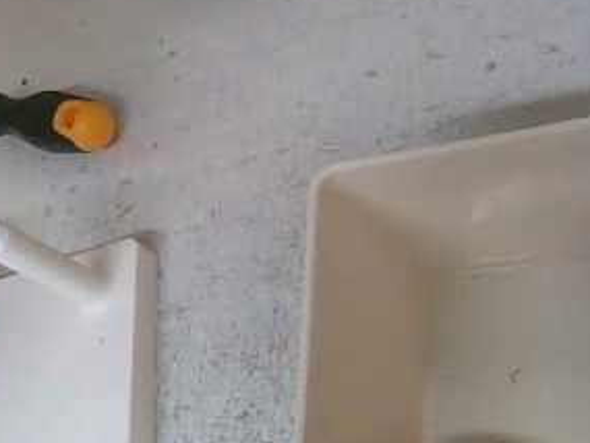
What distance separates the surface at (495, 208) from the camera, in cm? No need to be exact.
23 centimeters
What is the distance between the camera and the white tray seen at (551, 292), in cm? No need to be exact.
26 centimeters
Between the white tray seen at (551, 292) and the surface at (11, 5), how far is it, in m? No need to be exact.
0.36 meters
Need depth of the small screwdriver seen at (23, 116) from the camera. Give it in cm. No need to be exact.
37 centimeters
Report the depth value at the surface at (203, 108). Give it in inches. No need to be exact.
14 inches
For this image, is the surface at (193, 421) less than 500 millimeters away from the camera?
yes
